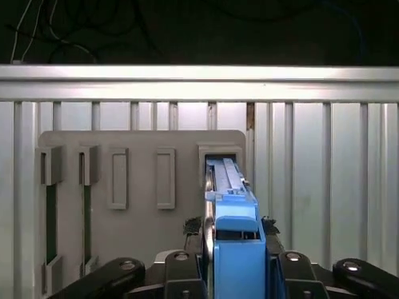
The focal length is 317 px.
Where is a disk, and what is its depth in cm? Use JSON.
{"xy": [237, 249], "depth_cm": 12.6}
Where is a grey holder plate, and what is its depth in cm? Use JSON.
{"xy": [141, 148], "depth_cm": 31.5}
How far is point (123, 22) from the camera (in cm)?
115.7
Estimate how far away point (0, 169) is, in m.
0.320
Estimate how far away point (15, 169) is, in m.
0.321
